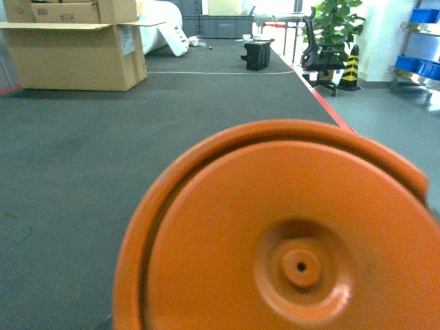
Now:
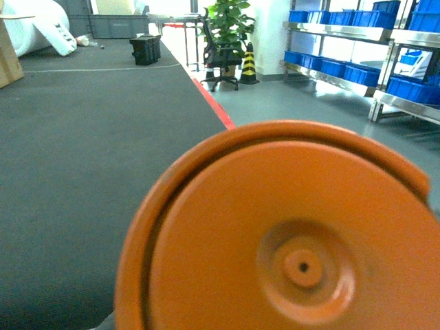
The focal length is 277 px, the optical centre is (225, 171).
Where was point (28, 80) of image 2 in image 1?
[150, 80]
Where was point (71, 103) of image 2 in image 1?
[190, 109]
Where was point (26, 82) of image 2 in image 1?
[149, 83]
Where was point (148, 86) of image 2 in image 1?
[262, 96]
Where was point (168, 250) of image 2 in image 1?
moved
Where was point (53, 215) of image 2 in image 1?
hidden
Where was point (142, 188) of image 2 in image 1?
hidden
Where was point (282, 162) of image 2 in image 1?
moved
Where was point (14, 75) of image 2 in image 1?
[140, 76]
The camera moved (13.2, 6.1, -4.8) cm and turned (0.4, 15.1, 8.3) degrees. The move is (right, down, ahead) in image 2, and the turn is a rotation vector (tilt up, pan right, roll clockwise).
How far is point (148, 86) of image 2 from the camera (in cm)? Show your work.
In image 1: (262, 96)
Lens distortion: small
With the camera's turn undone = (262, 96) rotated by (-0.4, -15.1, -8.3) degrees = (178, 98)
Parallax in x = 178 - 148 = 30 px
Pixels from centre = 178 - 225 = -47 px
Depth = (focal length * move right - pixels from centre * move ahead) / parallax = (277 * 13.2 - (-47) * (-4.8)) / 30 = (3656.4 - 225.6) / 30 = 3430.8 / 30 = 114.4 cm
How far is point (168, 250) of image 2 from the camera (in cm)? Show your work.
In image 1: it moved, so can't triangulate
Depth: about 7.3 cm
